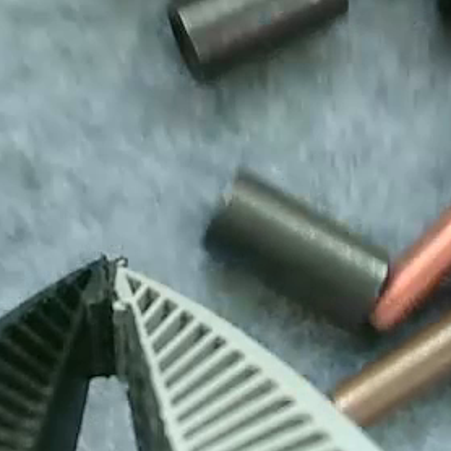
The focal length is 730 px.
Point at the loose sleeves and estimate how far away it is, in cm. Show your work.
Pixel: (299, 252)
Opposite edges: (217, 204), (377, 297)
Span in the image = √((377 - 217)² + (297 - 204)²) = 185 px
True span ≈ 3.4 cm
Distance from the camera = focal length · true span / span in the image = 730 · 3.4 / 185 = 13.4 cm
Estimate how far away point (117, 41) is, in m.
0.163
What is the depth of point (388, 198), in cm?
15.5
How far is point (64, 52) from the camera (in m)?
0.163
